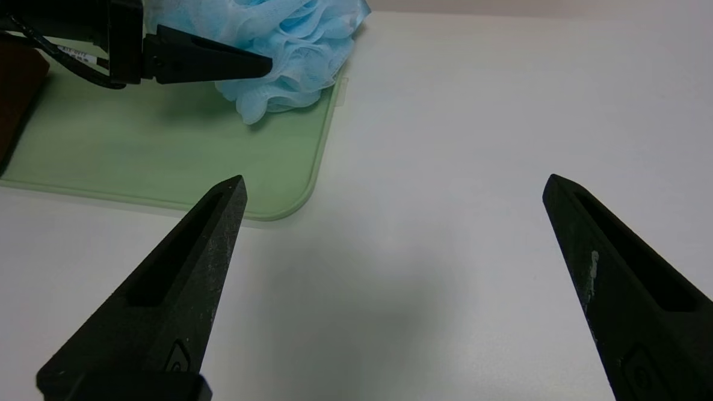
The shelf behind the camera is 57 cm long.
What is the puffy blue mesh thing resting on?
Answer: The green tray or board
Ranking the spot at 270,73 and the spot at 550,35 by distance from the camera, which comes out farther? Reply in plain English.
Answer: Comparing how far the spot at 270,73 and the spot at 550,35 are from the camera, the farther is the spot at 550,35.
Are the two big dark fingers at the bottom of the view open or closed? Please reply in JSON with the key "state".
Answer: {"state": "open"}
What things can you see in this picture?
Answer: A light blue mesh bath sponge, a green tray or board, a dark brown object at the left edge, black gripper parts with a cable, and a white tabletop.
Measure how far the point at 483,136 and the spot at 270,73 are from each other. Use cm. Reply in plain English.
Answer: The segment joining the point at 483,136 and the spot at 270,73 has a length of 15.9 centimeters.
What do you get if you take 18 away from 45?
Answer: 27
What's the z-distance of the point at 483,136 from the camera, in cm? Reply in plain English.
Answer: Along the camera's viewing axis, the point at 483,136 is 29.1 centimeters out.
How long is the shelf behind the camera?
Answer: 57 cm
